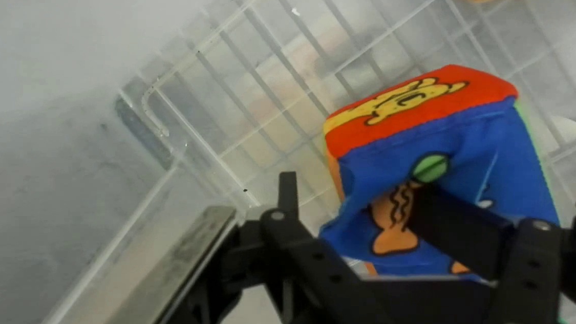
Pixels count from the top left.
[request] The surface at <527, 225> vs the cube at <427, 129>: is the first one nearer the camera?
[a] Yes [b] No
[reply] a
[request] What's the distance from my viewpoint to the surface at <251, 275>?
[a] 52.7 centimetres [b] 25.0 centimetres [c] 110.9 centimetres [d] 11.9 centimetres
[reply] d
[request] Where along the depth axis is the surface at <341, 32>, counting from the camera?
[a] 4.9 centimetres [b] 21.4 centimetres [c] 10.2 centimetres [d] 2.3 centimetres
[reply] b
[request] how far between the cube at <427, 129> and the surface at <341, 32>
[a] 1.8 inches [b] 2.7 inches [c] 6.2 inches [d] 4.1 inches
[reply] d
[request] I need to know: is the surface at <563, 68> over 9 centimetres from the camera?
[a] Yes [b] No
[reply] a
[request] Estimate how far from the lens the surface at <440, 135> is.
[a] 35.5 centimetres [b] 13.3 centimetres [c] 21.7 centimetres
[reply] b
